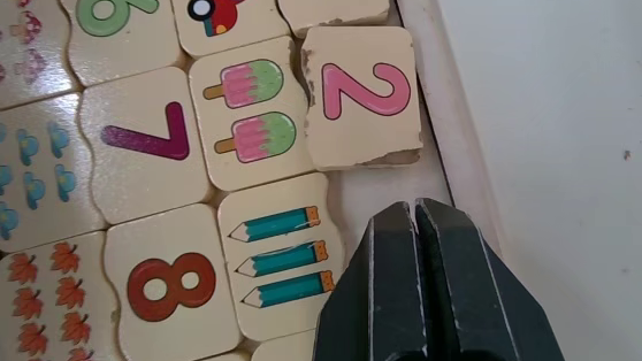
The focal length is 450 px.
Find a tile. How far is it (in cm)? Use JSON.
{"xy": [136, 120], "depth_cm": 11.1}
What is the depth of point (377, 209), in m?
0.106
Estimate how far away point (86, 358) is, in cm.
10.5
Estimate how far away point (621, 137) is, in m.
0.109
